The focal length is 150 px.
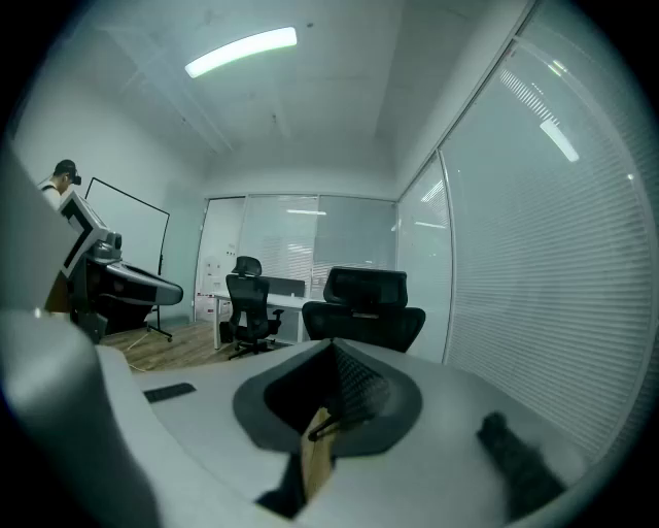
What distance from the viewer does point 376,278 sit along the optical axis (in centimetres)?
53.4

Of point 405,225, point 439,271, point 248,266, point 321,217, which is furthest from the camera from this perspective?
point 321,217

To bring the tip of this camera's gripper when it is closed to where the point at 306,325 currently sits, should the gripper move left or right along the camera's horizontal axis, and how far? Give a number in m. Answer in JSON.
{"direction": "left", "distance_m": 0.110}

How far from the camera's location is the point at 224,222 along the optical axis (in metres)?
2.443

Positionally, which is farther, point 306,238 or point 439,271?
point 306,238

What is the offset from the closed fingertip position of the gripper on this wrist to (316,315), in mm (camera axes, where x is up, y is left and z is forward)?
(-160, 60, 514)

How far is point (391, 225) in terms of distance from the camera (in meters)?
2.332

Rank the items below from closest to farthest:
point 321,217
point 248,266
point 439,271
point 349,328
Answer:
point 349,328, point 439,271, point 248,266, point 321,217

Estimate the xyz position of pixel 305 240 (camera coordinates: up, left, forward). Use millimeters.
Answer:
(344, 420, 2338)

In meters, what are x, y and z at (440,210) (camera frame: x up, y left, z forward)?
(0.486, -0.996, 1.237)

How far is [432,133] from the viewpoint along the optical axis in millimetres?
1203

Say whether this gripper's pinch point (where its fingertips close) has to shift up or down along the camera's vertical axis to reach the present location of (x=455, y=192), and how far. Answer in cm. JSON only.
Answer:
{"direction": "up", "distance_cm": 63.1}

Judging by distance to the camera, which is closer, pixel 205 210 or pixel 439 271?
pixel 439 271

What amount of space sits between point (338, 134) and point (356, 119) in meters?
0.480

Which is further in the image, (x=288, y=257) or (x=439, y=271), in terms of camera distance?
(x=288, y=257)

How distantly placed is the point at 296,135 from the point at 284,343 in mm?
3812

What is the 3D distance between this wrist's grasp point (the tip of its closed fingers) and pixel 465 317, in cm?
122.5

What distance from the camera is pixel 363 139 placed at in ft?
8.277

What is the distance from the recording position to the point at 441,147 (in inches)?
44.13

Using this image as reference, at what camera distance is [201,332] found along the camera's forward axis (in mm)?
1983

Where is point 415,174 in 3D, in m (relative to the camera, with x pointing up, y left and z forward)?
(1.119, -1.045, 1.678)

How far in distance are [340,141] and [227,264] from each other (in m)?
3.046

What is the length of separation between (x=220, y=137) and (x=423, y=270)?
13.631 feet

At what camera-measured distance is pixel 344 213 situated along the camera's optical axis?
236.9 centimetres

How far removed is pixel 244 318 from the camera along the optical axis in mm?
1468

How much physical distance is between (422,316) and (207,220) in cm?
352.3

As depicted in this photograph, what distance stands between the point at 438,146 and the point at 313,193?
1843 mm
